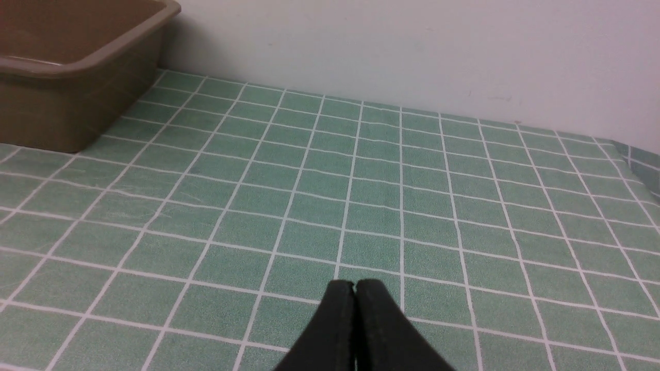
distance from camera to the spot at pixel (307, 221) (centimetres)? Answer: 37.3 centimetres
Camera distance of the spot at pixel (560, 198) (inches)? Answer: 17.8 inches
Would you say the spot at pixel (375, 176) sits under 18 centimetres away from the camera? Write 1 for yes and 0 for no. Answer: 0
